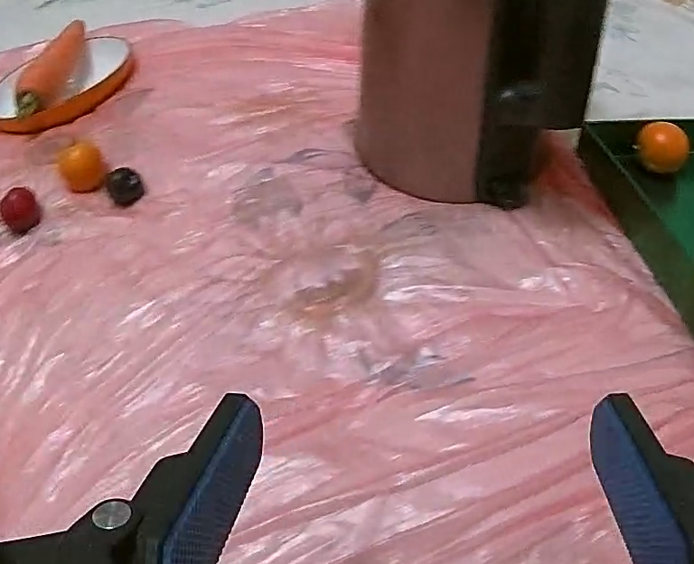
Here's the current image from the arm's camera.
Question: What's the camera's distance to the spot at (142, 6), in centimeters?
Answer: ~64.1 centimeters

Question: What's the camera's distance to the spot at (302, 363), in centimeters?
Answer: ~26.3 centimeters

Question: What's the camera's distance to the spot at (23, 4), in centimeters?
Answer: ~74.3 centimeters

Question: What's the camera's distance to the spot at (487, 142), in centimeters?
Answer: ~33.1 centimeters

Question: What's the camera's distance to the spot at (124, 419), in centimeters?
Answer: ~24.6 centimeters

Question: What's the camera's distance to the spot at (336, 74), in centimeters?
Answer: ~46.3 centimeters

